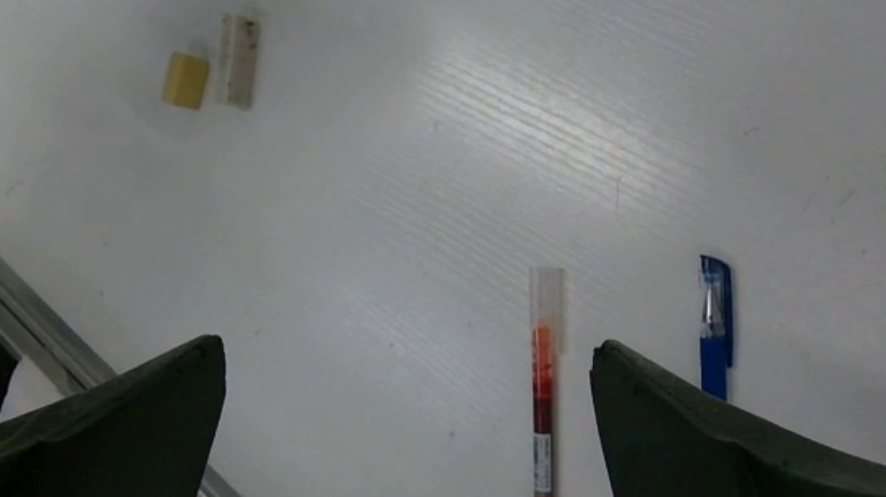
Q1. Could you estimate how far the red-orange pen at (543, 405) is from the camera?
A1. 31.6 centimetres

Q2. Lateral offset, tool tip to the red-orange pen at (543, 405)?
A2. 6.1 centimetres to the right

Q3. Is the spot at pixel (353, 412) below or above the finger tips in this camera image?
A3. below

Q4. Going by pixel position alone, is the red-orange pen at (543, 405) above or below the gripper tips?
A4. below

